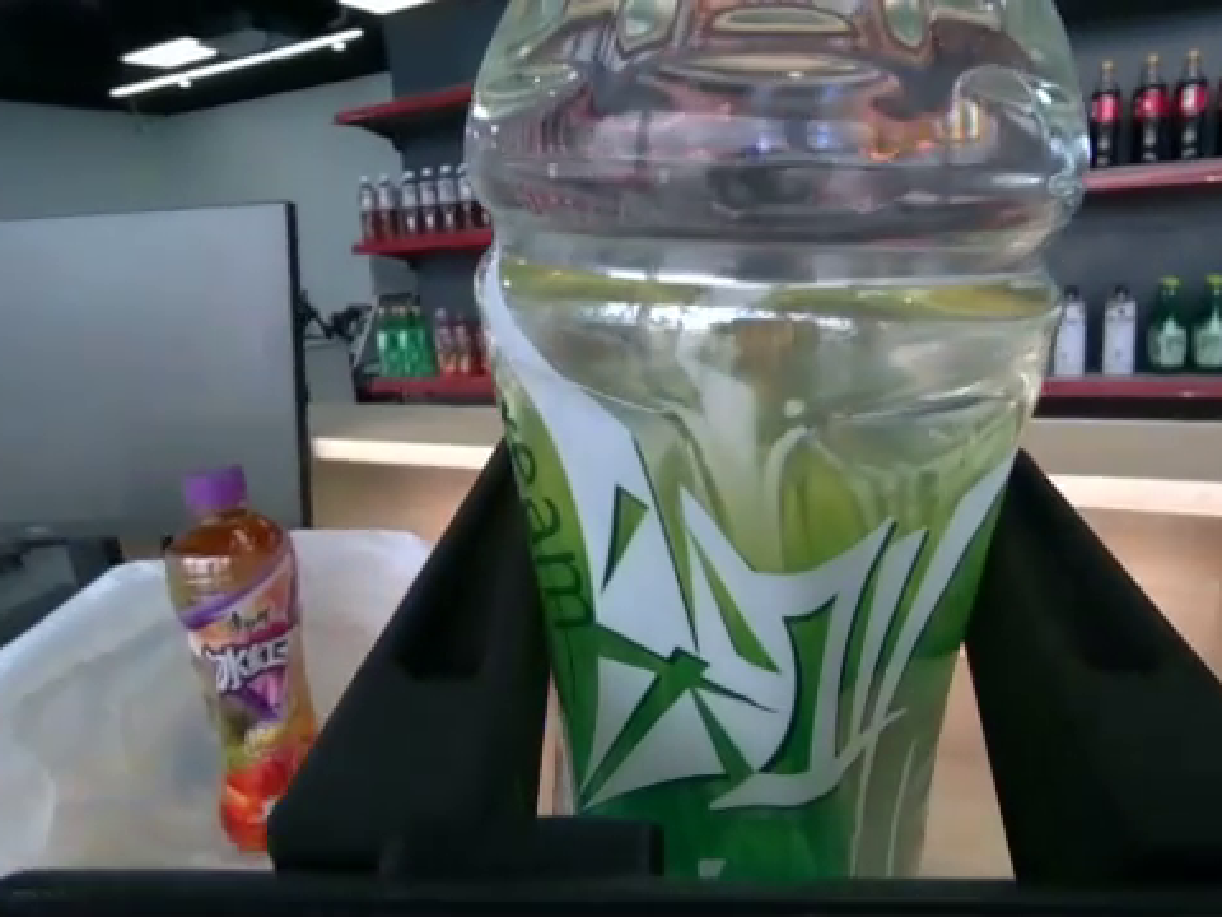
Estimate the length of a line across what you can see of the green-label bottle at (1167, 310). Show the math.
Physical span ≈ 18.3 cm
Edges: (1167, 278), (1167, 370)
Apparent span = 370 - 278 = 92 px
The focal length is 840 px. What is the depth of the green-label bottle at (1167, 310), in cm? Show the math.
Depth = focal length × physical span / apparent span = 840 × 18.3 / 92 = 167.1 cm
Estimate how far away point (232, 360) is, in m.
0.739
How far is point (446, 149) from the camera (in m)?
2.164
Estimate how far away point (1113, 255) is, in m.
1.760
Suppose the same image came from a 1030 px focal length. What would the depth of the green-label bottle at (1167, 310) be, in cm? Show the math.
Depth = focal length × physical span / apparent span = 1030 × 18.3 / 92 = 204.9 cm
